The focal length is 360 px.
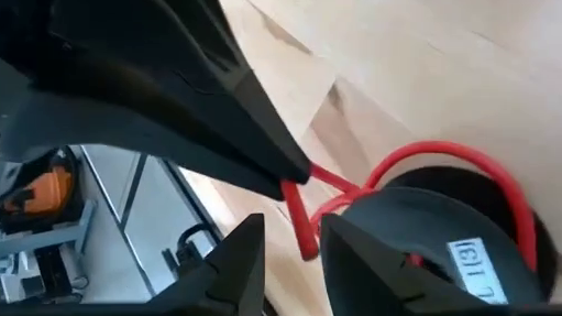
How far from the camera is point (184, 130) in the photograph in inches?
3.94

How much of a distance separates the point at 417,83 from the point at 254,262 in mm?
110

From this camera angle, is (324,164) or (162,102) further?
(324,164)

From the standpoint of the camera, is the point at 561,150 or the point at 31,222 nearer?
the point at 561,150

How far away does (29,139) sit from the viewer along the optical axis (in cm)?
9.3

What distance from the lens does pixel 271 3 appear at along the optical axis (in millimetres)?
199

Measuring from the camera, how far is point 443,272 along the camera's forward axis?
11.0 cm

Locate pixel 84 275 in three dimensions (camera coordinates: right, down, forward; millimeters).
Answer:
(-1685, 1006, 2945)

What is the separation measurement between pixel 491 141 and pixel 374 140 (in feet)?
0.153

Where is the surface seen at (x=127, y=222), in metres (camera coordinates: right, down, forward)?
(-0.962, 0.405, 2.175)

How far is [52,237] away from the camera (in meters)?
2.723

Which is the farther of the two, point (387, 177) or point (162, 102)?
point (387, 177)

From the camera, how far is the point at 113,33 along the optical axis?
78mm

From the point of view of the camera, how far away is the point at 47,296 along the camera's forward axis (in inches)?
106.39

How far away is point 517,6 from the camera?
123 millimetres

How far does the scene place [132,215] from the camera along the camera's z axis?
2.134 meters

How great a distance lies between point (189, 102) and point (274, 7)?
12.6 cm

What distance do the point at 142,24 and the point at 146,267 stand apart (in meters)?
2.231

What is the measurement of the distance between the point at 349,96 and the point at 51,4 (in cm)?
12.4

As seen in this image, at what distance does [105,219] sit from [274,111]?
8.976 feet

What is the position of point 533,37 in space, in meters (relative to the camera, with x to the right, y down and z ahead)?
(0.083, -0.039, 0.121)

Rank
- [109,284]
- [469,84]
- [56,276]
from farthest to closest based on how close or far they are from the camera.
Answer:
[56,276], [109,284], [469,84]

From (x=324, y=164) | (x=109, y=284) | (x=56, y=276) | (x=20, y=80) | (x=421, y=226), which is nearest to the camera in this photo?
(x=20, y=80)
